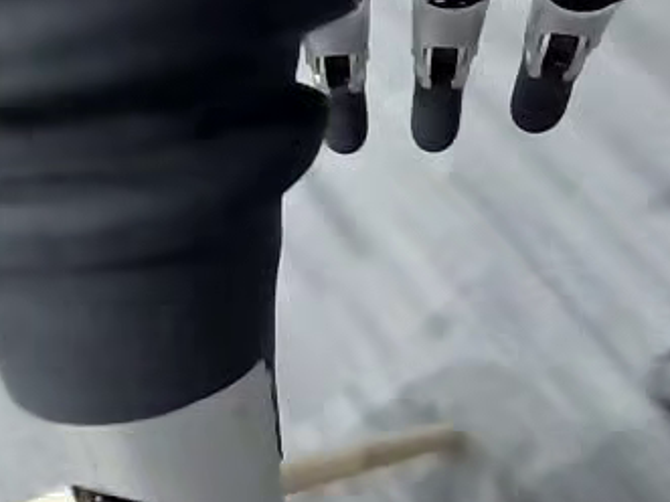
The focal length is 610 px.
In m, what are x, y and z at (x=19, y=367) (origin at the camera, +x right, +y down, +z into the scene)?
(-0.032, 0.012, 0.063)

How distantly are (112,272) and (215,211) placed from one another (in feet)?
0.036

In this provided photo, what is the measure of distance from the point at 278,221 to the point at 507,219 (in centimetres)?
68.4

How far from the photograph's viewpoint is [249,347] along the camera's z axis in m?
0.067

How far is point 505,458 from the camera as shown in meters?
0.621

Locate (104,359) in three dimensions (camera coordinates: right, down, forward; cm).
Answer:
(-2.2, 1.1, 6.0)

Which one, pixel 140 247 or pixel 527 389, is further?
pixel 527 389

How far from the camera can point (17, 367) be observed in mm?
63

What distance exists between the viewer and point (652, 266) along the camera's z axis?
2.056 ft

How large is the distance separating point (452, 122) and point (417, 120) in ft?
0.054

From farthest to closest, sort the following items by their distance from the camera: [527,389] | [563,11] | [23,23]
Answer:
[527,389] → [563,11] → [23,23]

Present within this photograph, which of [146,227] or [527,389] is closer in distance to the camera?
[146,227]

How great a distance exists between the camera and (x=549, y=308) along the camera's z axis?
25.91 inches

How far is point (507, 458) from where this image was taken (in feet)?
2.034

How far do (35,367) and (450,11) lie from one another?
13.2 cm

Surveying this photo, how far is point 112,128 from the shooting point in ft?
0.166

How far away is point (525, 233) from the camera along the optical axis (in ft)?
2.305

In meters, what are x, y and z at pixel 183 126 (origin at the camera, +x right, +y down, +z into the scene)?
(-0.012, -0.010, 0.052)

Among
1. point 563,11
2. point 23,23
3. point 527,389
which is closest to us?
point 23,23

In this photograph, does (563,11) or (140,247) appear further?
(563,11)

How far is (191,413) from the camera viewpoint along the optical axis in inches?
2.51

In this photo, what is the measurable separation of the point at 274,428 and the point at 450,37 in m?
0.125
